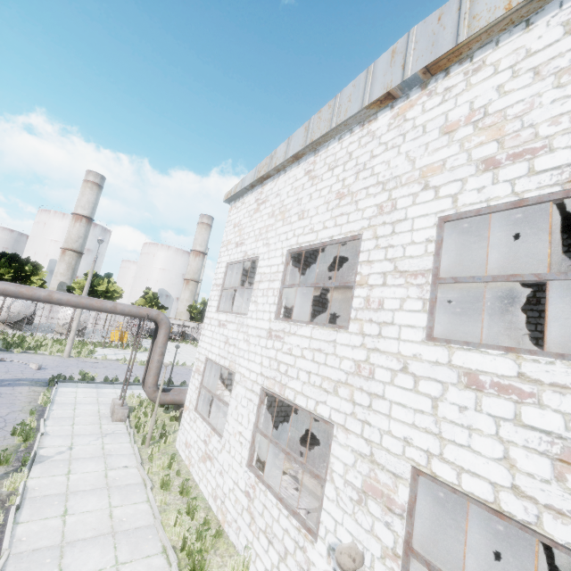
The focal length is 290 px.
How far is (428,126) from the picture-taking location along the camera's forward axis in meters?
5.50

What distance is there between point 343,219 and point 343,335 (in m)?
2.77

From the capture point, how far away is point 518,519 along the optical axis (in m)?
3.23

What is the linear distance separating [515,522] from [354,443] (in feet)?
7.67

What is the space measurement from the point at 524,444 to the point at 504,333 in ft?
33.2

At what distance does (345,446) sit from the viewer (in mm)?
5289

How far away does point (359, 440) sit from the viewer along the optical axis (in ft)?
16.7

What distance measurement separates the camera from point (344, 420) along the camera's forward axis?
5.44 m

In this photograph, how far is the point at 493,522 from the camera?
9.81m

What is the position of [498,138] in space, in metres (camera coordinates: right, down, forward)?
(3.28, -2.26, 4.40)

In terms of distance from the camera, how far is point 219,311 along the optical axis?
11.7 meters

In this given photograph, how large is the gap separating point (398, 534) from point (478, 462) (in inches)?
67.6

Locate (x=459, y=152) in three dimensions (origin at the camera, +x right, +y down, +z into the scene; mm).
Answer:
(2969, -2270, 4859)

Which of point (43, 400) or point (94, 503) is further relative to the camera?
point (43, 400)

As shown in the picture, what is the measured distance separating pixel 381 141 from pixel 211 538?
1013 centimetres

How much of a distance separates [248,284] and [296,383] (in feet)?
25.1

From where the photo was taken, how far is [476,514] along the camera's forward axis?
400 inches

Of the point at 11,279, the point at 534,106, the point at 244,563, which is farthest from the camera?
the point at 11,279

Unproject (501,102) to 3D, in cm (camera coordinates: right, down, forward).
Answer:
(340, -288, 449)

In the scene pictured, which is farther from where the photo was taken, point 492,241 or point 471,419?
point 492,241

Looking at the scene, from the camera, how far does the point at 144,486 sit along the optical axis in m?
8.93

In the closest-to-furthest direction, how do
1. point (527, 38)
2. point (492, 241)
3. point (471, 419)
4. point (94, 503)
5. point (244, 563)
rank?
point (471, 419) → point (527, 38) → point (244, 563) → point (94, 503) → point (492, 241)
